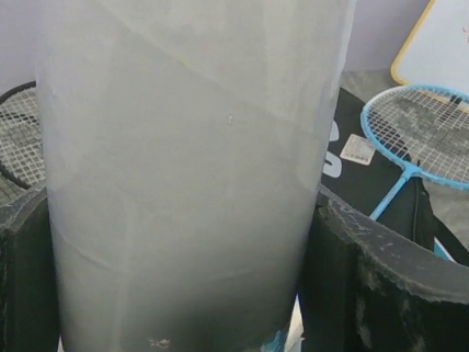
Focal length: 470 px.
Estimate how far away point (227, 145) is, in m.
0.08
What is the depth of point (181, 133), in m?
0.07
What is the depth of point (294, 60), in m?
0.07
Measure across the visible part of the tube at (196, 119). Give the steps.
Real span: about 5.3 cm
Endpoints: (42, 119), (331, 119)
Span in the image = 331 - 42 = 289 px
